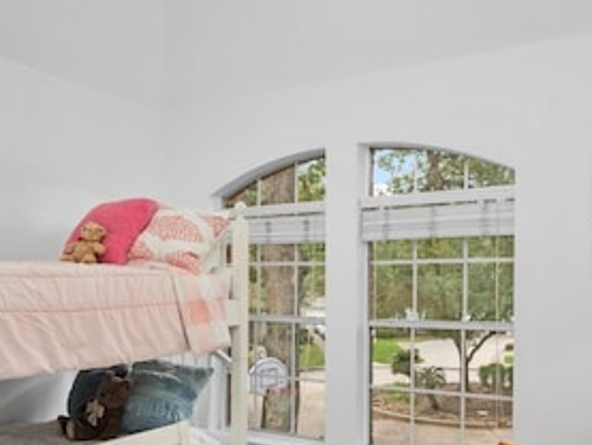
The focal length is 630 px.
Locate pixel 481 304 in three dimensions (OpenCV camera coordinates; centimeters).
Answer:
(97, 43, 318)

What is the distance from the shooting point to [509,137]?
9.75 ft

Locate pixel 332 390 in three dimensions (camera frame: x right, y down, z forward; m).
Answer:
(0.20, 0.93, 3.35)

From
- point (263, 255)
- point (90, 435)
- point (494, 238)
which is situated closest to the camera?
point (90, 435)

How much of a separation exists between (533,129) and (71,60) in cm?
239

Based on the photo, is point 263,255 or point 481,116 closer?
point 481,116

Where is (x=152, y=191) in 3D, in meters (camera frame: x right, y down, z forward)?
(-0.90, -0.18, 4.02)

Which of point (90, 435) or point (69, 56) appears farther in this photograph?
point (69, 56)

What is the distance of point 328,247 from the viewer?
3.45 m

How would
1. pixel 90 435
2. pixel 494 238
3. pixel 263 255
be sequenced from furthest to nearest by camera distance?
pixel 263 255, pixel 494 238, pixel 90 435

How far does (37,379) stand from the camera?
3.26 meters

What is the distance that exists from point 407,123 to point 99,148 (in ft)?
5.76

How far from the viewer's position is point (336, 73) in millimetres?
3452

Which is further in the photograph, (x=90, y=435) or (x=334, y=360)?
(x=334, y=360)

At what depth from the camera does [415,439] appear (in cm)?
331

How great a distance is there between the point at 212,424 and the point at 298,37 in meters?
2.40

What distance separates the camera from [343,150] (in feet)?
11.3

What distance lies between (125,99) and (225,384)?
1.87m

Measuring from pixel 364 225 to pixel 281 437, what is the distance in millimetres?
1388

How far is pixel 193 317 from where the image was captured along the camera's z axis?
108 inches

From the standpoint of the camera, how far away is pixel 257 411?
3883mm

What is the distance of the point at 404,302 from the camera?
3373 mm

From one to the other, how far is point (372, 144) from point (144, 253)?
134cm
